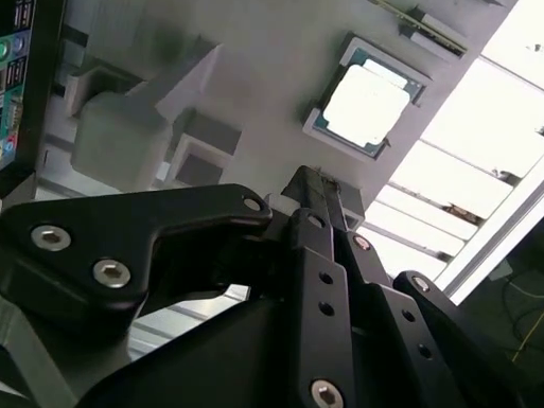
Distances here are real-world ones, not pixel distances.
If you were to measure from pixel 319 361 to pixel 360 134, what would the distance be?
0.218 meters

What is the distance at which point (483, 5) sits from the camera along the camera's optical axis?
23.7 centimetres

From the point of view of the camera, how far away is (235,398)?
0.209 ft

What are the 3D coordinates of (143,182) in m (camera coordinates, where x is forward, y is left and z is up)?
(0.154, 0.047, 0.008)

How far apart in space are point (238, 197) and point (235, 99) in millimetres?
178

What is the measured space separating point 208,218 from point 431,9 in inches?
8.38

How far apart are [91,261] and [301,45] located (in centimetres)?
21.9

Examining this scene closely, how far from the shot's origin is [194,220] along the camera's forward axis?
95 mm

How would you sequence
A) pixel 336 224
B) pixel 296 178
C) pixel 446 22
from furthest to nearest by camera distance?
pixel 446 22 > pixel 296 178 > pixel 336 224

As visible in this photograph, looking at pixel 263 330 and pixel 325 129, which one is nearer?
pixel 263 330

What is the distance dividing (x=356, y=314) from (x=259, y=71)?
200 mm

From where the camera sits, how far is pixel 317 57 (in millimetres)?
260

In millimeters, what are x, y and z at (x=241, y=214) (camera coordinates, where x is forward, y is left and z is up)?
(105, 8, -3)

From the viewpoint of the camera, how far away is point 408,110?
27.1 cm

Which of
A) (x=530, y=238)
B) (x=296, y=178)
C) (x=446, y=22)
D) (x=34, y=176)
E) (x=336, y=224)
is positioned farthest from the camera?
(x=530, y=238)

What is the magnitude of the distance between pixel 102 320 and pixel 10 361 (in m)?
0.026

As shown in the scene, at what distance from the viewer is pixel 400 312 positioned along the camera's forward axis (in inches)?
3.62

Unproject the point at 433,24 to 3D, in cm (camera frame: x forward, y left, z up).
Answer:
(22.4, -8.7, 9.6)

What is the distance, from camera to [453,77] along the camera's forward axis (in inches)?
10.20

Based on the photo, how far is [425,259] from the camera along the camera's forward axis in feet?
1.117

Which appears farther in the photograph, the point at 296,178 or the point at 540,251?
the point at 540,251

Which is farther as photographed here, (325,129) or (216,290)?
(325,129)

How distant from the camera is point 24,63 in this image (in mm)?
260
